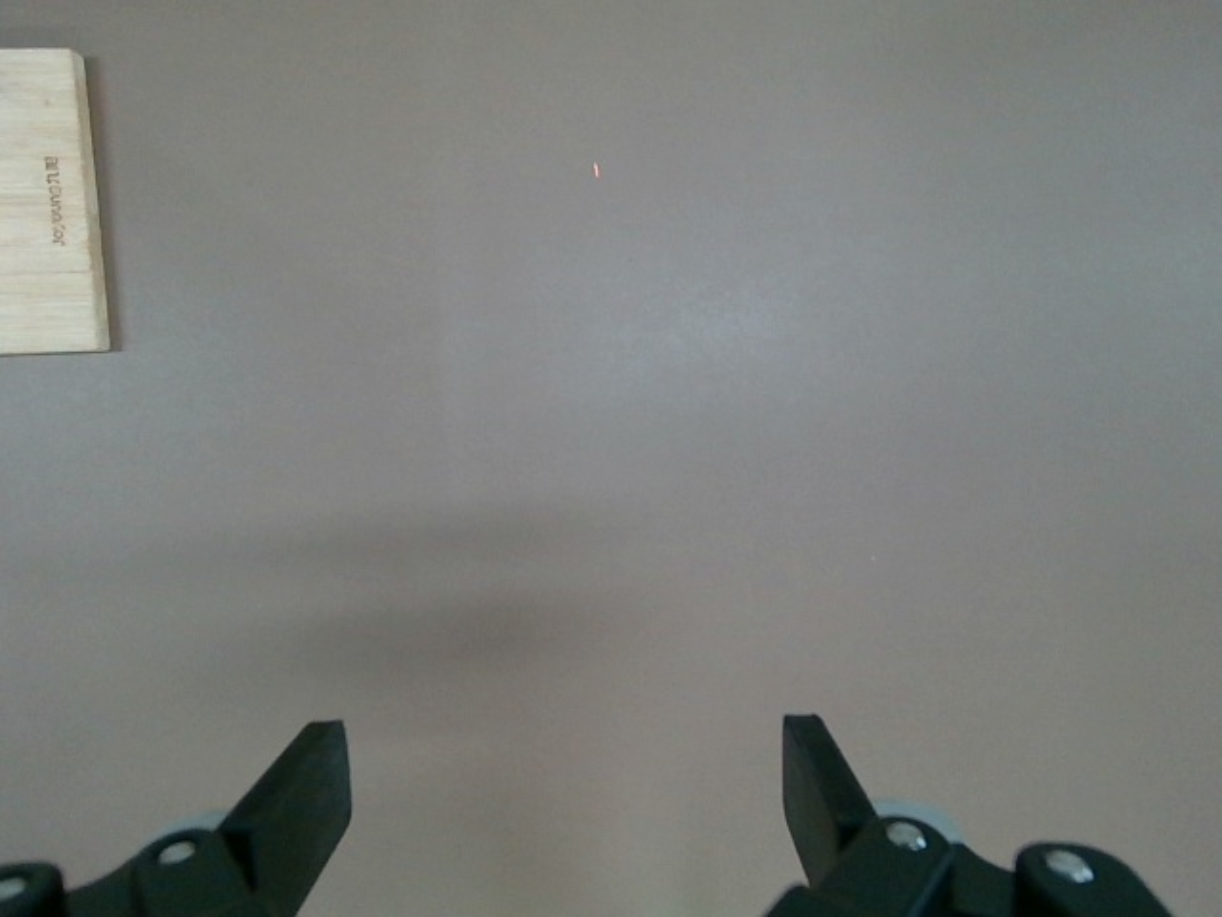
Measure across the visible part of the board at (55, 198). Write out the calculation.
Physical size ≈ 23.6 cm
Edges: (55, 50), (55, 352)
Size in pixels = 352 − 50 = 302 px
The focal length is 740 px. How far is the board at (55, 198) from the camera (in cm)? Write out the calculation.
Distance = focal length × physical size / size in pixels = 740 × 23.6 / 302 = 57.8 cm
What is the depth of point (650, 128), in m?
0.61
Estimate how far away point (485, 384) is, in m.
0.63
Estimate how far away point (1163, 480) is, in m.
0.65
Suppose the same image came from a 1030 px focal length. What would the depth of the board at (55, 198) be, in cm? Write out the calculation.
Distance = focal length × physical size / size in pixels = 1030 × 23.6 / 302 = 80.5 cm
